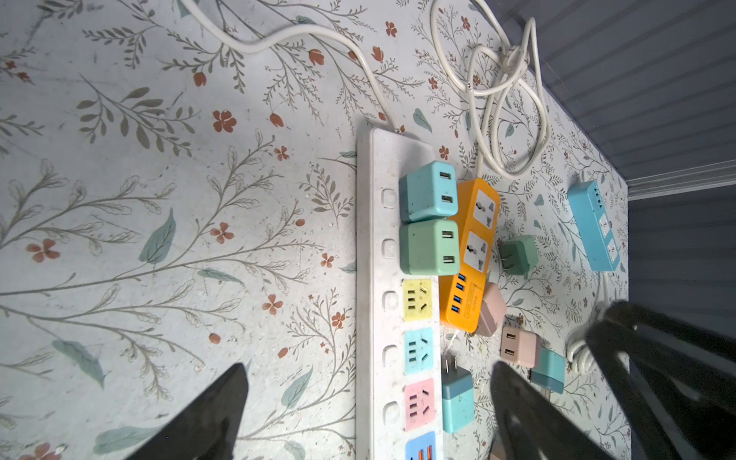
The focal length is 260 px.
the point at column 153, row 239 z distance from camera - 0.168 metres
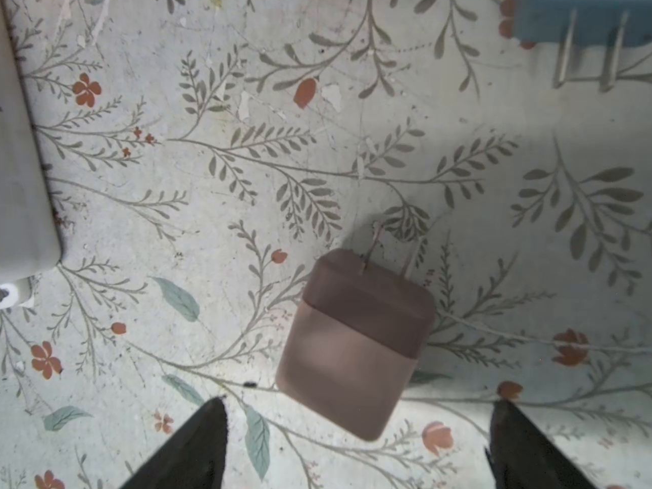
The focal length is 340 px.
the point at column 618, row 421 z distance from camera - 0.110 metres
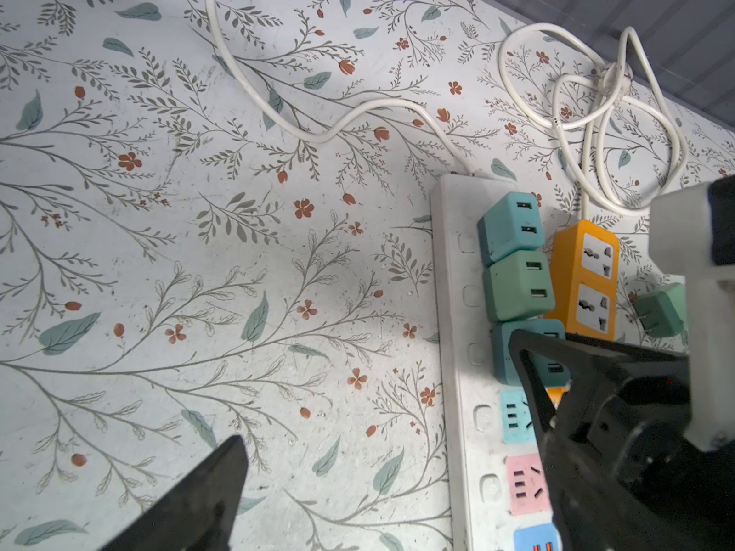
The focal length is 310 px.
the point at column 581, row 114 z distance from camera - 0.360 metres
